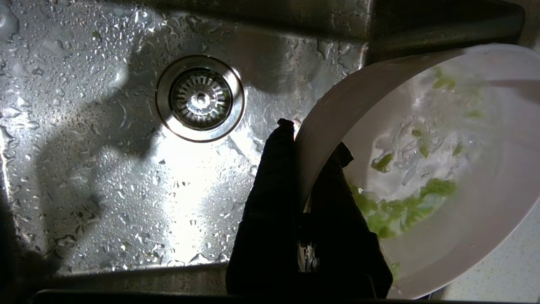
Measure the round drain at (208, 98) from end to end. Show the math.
Physical size ≈ 12.2 cm
Edges: (155, 98), (244, 98)
Size in pixels = 244 − 155 = 89 px
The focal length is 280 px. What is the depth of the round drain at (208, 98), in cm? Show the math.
Depth = focal length × physical size ÷ size in pixels = 280 × 12.2 ÷ 89 = 38.4 cm
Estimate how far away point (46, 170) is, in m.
0.36
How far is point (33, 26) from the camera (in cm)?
31.5
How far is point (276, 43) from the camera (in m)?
0.40
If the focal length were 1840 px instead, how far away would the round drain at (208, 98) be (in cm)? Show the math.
Depth = focal length × physical size ÷ size in pixels = 1840 × 12.2 ÷ 89 = 252.2 cm
